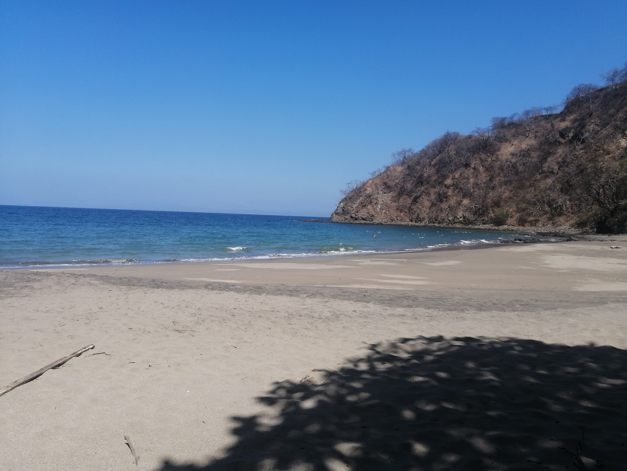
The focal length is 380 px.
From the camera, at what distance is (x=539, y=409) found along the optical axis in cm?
335

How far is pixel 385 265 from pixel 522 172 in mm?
57747

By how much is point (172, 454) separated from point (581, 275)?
14301mm

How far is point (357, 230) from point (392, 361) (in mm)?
54961

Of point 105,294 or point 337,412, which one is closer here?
point 337,412

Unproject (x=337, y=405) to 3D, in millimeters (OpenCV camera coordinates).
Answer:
(232, 1662, 3697)

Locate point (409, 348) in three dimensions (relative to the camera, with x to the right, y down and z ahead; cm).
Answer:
(137, 161, 538)

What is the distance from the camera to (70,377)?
4340 mm

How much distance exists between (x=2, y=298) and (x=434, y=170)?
76970 mm

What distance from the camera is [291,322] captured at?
22.7 feet

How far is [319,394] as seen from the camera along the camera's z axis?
3979 millimetres

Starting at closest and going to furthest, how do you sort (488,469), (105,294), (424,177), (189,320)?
(488,469)
(189,320)
(105,294)
(424,177)

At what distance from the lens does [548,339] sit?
5.64 m

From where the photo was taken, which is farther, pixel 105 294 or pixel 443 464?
pixel 105 294

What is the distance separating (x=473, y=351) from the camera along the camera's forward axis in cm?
509

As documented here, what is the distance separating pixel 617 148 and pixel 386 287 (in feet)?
172

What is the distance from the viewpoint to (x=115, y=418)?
3.54 m

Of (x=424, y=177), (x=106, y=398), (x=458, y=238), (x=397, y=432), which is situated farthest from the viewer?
(x=424, y=177)

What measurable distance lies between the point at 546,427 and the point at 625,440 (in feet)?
1.62

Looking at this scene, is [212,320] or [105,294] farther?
[105,294]

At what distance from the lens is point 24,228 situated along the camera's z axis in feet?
126

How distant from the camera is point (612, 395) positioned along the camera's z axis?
3580 millimetres

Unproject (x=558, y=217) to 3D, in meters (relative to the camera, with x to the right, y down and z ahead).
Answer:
(34.32, -2.55, 52.91)
